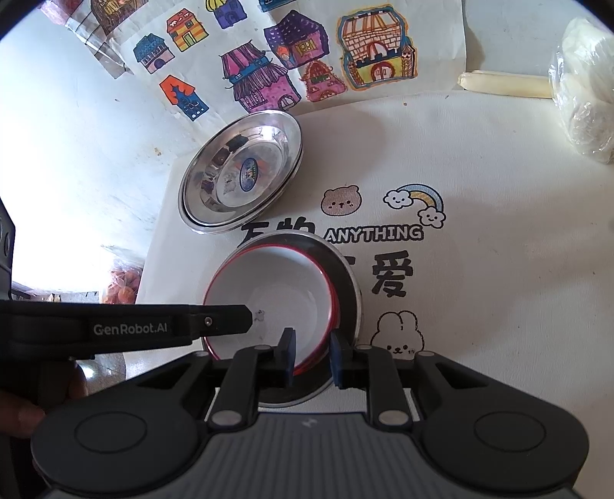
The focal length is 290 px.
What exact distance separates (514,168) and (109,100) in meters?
0.50

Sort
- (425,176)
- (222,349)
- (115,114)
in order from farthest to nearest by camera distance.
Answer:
(115,114), (425,176), (222,349)

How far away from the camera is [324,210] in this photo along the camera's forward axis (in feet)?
0.87

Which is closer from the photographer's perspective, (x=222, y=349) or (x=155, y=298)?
(x=222, y=349)

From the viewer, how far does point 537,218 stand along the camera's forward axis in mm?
183

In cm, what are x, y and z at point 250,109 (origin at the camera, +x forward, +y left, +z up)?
(32.6, 8.0, 20.4)

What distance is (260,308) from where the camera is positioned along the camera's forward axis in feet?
0.57

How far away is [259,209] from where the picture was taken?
0.841 feet

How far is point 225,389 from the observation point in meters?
0.07

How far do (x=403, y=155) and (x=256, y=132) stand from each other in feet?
0.58

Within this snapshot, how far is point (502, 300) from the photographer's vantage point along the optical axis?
0.585ft

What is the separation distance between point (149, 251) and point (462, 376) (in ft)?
1.31

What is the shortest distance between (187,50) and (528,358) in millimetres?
437

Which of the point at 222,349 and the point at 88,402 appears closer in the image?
the point at 88,402

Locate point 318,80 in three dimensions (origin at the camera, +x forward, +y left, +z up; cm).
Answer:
(27.8, -0.8, 21.4)

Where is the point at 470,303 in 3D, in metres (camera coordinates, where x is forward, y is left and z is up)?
(0.188, -0.119, -0.029)

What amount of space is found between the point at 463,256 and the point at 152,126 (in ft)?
1.42

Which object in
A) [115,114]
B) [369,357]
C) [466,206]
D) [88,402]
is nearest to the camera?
[88,402]

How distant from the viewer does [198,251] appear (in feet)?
1.02

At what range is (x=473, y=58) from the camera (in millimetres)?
215

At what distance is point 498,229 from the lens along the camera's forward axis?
196mm

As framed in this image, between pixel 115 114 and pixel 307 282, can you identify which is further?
pixel 115 114

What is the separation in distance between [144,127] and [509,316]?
1.632ft
